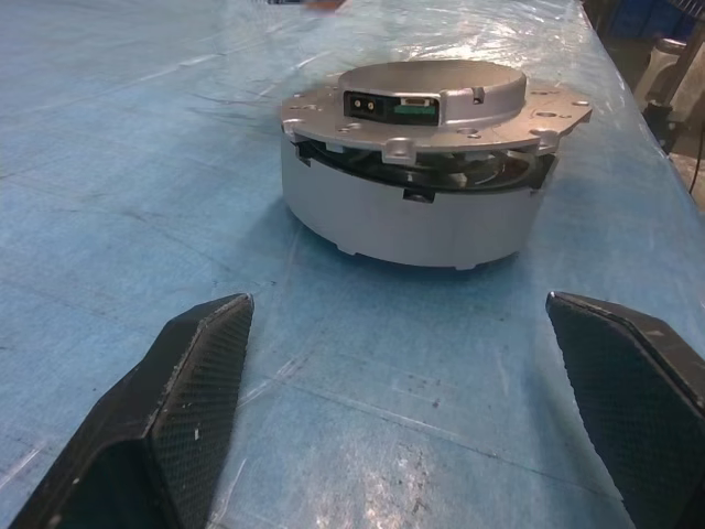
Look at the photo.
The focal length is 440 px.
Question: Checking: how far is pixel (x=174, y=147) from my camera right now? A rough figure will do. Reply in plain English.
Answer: Pixel (x=174, y=147) sits 188 mm from the camera.

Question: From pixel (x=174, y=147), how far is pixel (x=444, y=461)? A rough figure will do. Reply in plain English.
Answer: The distance from pixel (x=174, y=147) to pixel (x=444, y=461) is 166 mm.

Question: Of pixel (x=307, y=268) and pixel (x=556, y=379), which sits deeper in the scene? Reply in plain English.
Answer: Comparing how far pixel (x=307, y=268) and pixel (x=556, y=379) are from the camera, the farther is pixel (x=307, y=268).

